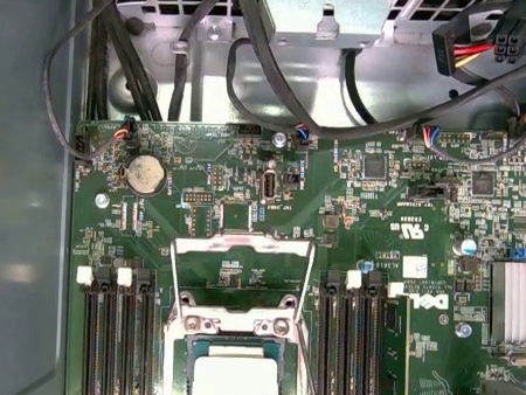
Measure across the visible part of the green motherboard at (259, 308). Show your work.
True size ≈ 22.5 cm
Edge pixels: (69, 307), (490, 311)
Size in pixels = √((490 - 69)² + (311 - 307)²) = 421 px
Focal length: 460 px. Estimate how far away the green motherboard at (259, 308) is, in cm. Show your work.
Distance = focal length × true size / size in pixels = 460 × 22.5 / 421 = 24.6 cm
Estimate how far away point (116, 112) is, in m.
0.268
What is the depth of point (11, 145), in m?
0.184
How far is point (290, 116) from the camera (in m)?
0.263
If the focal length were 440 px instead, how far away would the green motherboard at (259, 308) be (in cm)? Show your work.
Distance = focal length × true size / size in pixels = 440 × 22.5 / 421 = 23.5 cm
